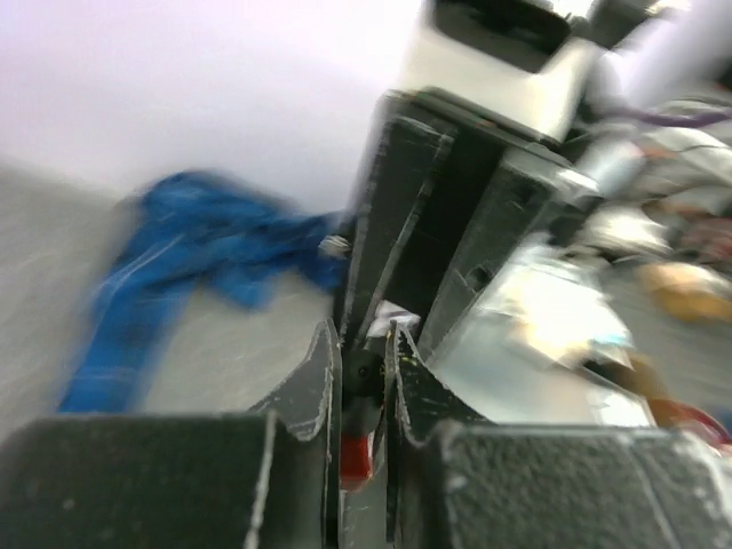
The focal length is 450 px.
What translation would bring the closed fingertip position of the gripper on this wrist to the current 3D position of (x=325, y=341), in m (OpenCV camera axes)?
(-0.011, -0.001, -0.025)

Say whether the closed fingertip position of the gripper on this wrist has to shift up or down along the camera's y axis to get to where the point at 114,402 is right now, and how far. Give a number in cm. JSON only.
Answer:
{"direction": "down", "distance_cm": 11.7}

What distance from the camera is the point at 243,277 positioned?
0.730m

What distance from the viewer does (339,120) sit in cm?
70.5

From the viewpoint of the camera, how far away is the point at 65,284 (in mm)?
615

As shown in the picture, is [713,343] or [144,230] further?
[713,343]

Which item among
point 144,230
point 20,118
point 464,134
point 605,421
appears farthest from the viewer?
point 605,421

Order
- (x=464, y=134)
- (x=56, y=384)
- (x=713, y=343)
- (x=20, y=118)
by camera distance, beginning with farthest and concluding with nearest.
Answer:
(x=713, y=343)
(x=20, y=118)
(x=56, y=384)
(x=464, y=134)

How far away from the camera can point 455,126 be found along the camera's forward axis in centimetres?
15.3

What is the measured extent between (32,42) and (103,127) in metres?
0.131

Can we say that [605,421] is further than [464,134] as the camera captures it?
Yes

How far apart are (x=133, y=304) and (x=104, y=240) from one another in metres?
0.187

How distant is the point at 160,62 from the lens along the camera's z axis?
25.13 inches

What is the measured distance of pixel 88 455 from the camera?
0.109 ft

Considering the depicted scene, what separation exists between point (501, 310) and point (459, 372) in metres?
0.220

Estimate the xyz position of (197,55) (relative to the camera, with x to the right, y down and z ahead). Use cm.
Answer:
(-25.0, -31.5, 63.4)

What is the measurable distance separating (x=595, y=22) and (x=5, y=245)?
30.14 inches

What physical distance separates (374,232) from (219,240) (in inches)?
23.34

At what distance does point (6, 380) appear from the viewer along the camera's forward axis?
0.504m

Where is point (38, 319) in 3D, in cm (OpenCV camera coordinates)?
(-42.8, 5.6, 56.7)

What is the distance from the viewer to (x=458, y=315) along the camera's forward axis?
0.162 metres

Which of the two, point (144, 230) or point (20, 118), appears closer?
point (144, 230)

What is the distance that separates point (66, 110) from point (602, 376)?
1065 millimetres

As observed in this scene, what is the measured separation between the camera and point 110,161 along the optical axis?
2.417 ft

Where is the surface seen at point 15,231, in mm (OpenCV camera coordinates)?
(-519, -65, 644)

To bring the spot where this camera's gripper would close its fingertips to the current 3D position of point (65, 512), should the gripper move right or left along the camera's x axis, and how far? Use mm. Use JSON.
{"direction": "left", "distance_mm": 20}

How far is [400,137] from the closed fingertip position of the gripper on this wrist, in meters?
0.065
